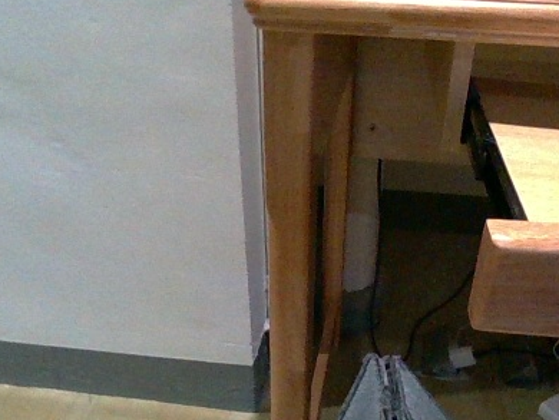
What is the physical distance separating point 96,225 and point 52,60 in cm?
23.9

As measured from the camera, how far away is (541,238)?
22.4 centimetres

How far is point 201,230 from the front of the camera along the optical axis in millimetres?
853

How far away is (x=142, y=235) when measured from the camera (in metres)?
0.87

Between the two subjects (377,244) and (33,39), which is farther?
(377,244)

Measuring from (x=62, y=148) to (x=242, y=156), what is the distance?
0.25 m

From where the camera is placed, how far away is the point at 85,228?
88.5cm

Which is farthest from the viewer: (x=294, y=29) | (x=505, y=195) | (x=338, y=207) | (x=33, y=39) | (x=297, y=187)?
(x=338, y=207)

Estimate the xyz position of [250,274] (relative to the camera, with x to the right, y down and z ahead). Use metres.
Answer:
(-0.044, 0.100, 0.882)

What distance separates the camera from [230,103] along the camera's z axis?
29.90 inches

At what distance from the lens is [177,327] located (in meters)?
0.95

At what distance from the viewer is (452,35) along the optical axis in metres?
0.37

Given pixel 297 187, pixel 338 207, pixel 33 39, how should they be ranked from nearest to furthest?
pixel 297 187, pixel 33 39, pixel 338 207

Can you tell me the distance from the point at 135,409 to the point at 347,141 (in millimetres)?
593

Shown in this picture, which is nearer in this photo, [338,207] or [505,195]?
[505,195]

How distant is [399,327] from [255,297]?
1.368 ft

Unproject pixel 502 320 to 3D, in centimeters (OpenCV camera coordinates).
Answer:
(9.6, 4.7, 23.6)

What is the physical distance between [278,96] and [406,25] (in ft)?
0.35

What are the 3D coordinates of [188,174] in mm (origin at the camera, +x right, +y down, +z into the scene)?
(-125, -48, 815)

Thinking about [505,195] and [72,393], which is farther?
[72,393]

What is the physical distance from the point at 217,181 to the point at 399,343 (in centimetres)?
56.2

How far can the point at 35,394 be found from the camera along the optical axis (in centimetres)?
104.4

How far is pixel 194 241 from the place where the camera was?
0.86 meters
